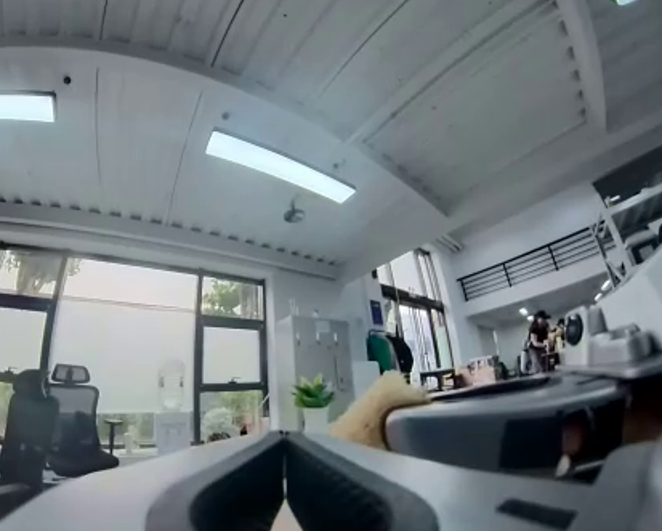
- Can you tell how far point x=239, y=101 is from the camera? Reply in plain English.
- The distance from the camera to point x=239, y=101 is 141 cm.
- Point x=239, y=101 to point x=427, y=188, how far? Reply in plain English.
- In the real scene, point x=239, y=101 and point x=427, y=188 are separated by 206 cm, point to point.
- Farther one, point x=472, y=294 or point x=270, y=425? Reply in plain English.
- Comparing how far point x=472, y=294 and point x=270, y=425 are from the camera, the farther is point x=472, y=294.
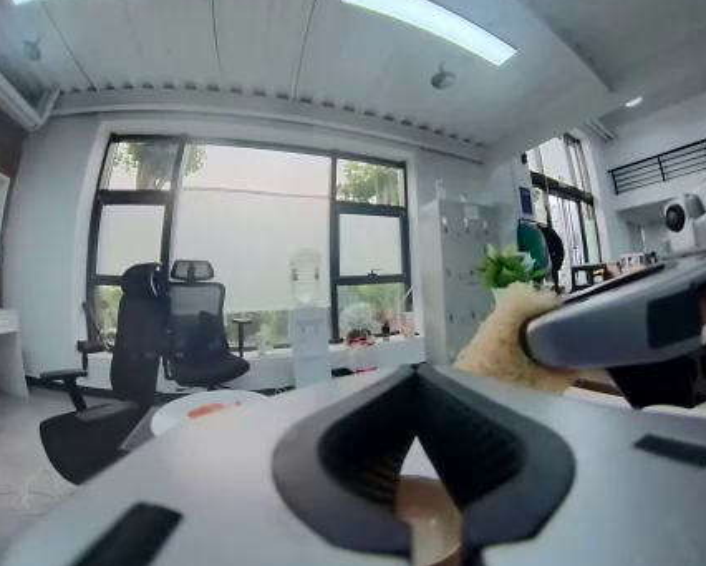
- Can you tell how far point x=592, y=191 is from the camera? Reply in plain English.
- The distance from the camera to point x=592, y=191 is 447 cm.
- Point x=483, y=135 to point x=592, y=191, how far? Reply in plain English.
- In the real scene, point x=483, y=135 and point x=592, y=191 are separated by 507 cm, point to point.
